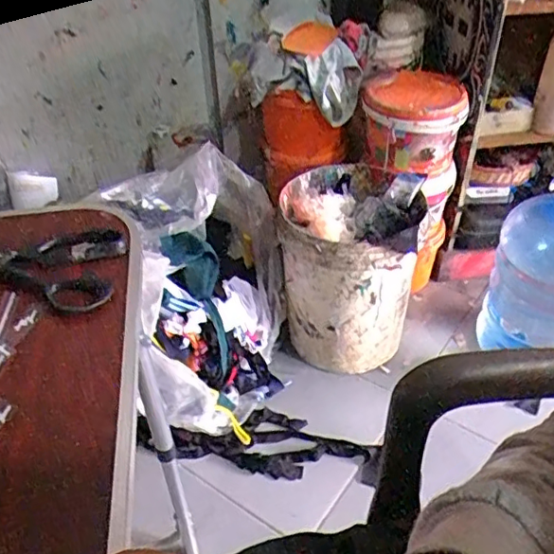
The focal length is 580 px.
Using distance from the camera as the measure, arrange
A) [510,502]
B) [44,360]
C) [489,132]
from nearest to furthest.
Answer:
[510,502] < [44,360] < [489,132]

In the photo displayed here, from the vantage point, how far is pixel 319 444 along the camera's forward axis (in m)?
1.15

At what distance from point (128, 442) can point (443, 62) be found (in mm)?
1024

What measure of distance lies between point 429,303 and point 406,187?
14.71 inches

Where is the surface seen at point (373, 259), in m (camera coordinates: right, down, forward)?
(0.175, -0.030, 1.052)

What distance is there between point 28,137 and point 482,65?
1.00 metres

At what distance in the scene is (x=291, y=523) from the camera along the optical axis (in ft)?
3.42

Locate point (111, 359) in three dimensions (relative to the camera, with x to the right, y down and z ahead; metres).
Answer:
(-0.131, 0.066, 0.465)

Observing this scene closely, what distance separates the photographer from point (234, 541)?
3.349 ft

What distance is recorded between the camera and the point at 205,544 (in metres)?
1.01

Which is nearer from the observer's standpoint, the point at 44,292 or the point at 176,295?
the point at 44,292

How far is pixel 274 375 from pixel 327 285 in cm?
24.8

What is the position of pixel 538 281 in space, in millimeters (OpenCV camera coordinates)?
(510, 9, 1126)

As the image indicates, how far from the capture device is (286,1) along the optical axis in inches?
45.99

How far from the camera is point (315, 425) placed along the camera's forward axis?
1199 mm

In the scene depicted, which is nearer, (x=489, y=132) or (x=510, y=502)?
(x=510, y=502)

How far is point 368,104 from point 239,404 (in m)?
0.65

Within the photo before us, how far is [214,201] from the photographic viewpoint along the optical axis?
1110mm

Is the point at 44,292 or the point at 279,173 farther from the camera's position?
the point at 279,173

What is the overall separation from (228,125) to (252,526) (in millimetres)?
778

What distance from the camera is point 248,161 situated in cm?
119.3

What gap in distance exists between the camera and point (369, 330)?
3.881ft

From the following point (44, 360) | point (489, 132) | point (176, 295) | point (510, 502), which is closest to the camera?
point (510, 502)
